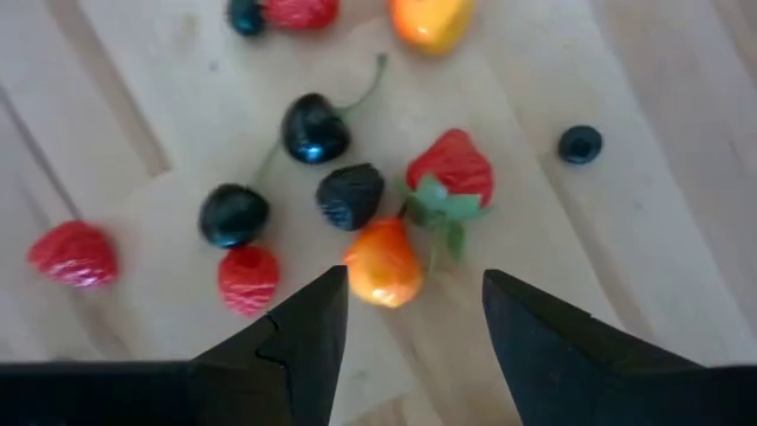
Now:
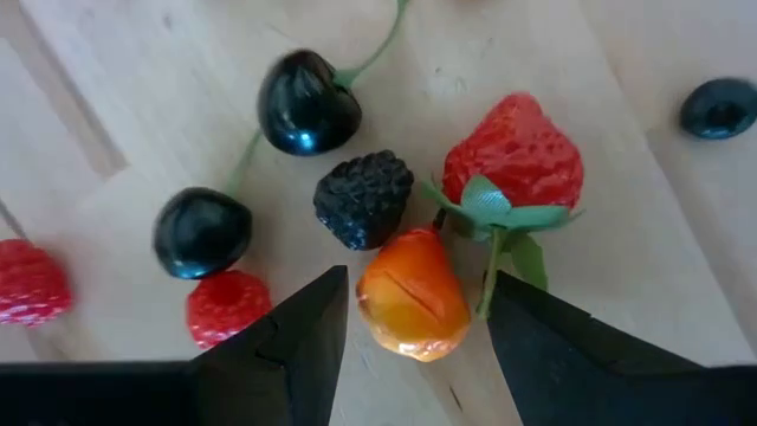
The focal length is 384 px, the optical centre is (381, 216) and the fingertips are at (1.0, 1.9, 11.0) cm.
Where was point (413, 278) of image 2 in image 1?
[384, 250]
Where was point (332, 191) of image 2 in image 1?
[329, 188]
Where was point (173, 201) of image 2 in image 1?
[213, 192]
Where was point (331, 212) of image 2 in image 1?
[329, 202]
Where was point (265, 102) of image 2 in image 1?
[286, 127]
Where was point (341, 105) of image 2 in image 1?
[337, 131]
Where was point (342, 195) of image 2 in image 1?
[337, 190]
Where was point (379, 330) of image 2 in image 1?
[357, 285]
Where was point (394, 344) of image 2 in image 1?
[369, 294]
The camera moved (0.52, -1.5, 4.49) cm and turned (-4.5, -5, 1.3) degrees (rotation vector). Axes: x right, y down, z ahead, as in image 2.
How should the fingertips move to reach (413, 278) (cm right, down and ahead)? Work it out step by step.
In image 1: (384, 250)
Lens distortion: small
Corrected for the turn = (384, 250) rotated by (4.5, 5, -1.3) degrees = (418, 219)
Disparity in y = 219 - 278 = -59 px
Pixels from centre = 219 - 216 = 3 px
Depth = (focal length × move down - pixels from centre × move ahead) / disparity = (384 × (-1.5) - 3 × 4.49) / (-59) = (-576 - 13.47) / (-59) = -589.47 / (-59) = 10.0 cm
Right of the camera = (x - centre x) × depth / focal length = (413 - 381) × 10.0 / 384 = 0.8 cm
Down from the camera = (y - centre y) × depth / focal length = (278 - 216) × 10.0 / 384 = 1.6 cm
Offset = (right, down, depth) - fingertips = (0.8, 1.6, 10.0) - (1.0, 1.9, 11.0) = (-0.2, -0.3, -1.0) cm
Between the fingers? yes
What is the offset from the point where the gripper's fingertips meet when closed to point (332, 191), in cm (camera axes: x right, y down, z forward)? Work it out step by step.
In image 1: (329, 188)
Lens distortion: small
Corrected for the turn = (329, 188) rotated by (4.5, 5, -1.3) degrees = (362, 159)
Disparity in y = 159 - 191 = -32 px
Pixels from centre = 159 - 216 = -57 px
Depth = (focal length × move down - pixels from centre × move ahead) / disparity = (384 × (-1.5) - (-57) × 4.49) / (-32) = (-576 - (-255.93)) / (-32) = -320.07 / (-32) = 10.0 cm
Right of the camera = (x - centre x) × depth / focal length = (332 - 381) × 10.0 / 384 = -1.3 cm
Down from the camera = (y - centre y) × depth / focal length = (191 - 216) × 10.0 / 384 = -0.7 cm
Offset = (right, down, depth) - fingertips = (-1.3, -0.7, 10.0) - (1.0, 1.9, 11.0) = (-2.3, -2.6, -1.0) cm
Between the fingers? no
